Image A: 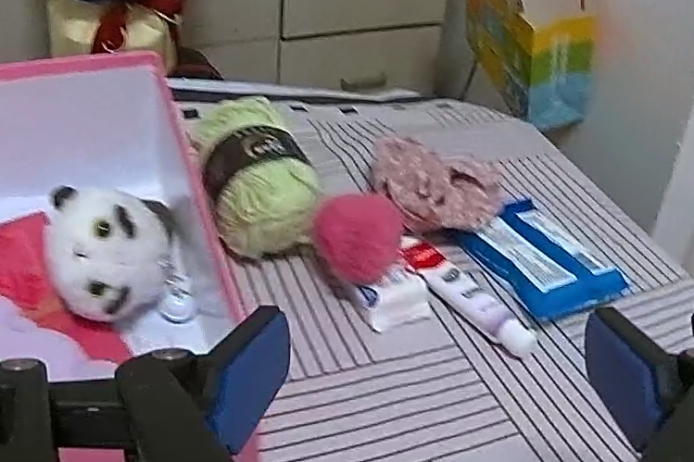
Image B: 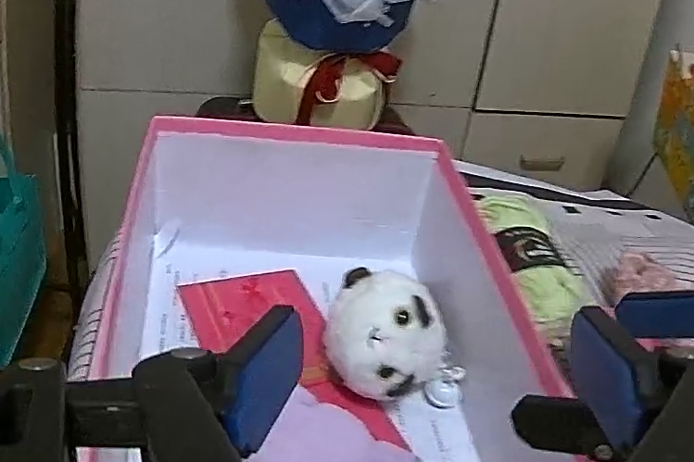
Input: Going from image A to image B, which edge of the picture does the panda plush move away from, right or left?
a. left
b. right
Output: a.
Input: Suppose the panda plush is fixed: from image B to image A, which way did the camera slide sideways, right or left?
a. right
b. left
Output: a.
